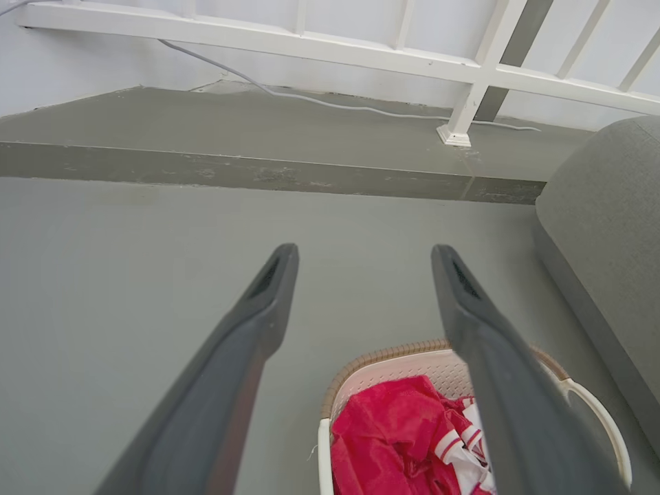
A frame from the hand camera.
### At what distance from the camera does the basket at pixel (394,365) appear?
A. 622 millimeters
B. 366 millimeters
B.

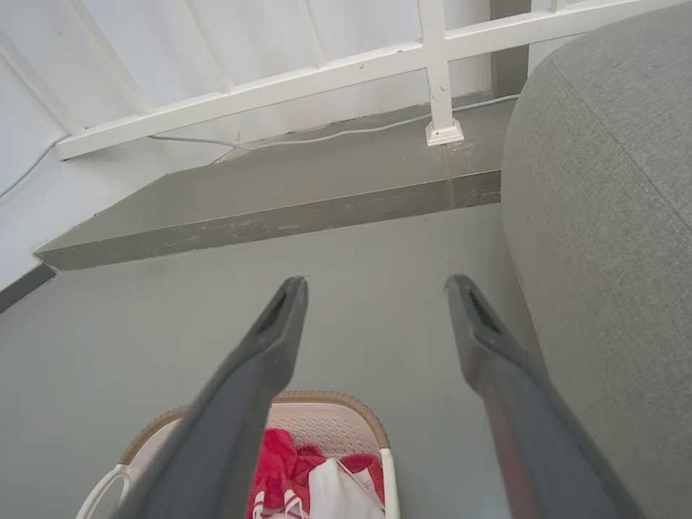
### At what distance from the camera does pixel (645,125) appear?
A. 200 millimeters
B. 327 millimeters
A.

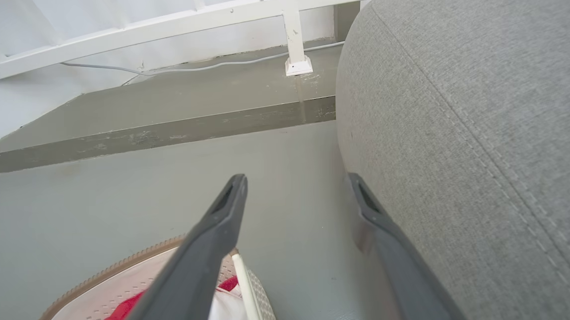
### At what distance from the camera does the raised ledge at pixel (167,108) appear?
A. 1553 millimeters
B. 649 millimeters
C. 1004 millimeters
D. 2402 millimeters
B.

